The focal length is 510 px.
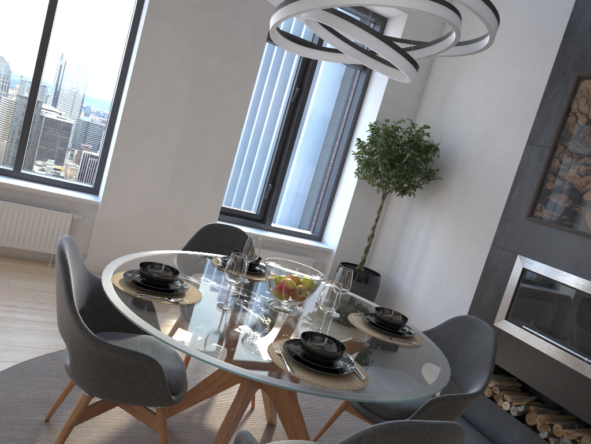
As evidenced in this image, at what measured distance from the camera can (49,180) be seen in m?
4.30

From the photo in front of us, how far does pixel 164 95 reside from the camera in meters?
4.19

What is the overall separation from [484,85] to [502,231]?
1.54 metres

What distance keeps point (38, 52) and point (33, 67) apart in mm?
176

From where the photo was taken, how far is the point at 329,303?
1971 mm

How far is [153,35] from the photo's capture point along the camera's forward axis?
13.3 feet

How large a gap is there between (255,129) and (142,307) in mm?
3489

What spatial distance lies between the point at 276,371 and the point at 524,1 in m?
4.02

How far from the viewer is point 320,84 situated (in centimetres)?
522

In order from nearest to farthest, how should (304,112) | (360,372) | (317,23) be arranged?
(360,372), (317,23), (304,112)

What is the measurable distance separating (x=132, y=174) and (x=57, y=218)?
2.25 feet

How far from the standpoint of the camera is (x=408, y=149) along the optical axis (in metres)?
4.38

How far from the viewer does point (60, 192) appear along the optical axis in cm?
416

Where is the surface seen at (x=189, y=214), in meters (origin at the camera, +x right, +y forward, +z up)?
(-0.94, 4.51, 0.06)

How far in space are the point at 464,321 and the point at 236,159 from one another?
3027 mm

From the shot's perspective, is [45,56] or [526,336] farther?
[45,56]

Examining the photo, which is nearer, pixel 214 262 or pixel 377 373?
pixel 377 373

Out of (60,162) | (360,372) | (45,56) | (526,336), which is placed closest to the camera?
(360,372)

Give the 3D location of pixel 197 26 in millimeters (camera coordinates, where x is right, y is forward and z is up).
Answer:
(-797, 4169, 1587)

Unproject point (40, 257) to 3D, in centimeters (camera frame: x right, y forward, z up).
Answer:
(-211, 422, -29)

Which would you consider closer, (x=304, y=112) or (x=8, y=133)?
(x=8, y=133)

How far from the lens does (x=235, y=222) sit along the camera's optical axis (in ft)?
16.6

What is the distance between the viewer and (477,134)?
442 cm
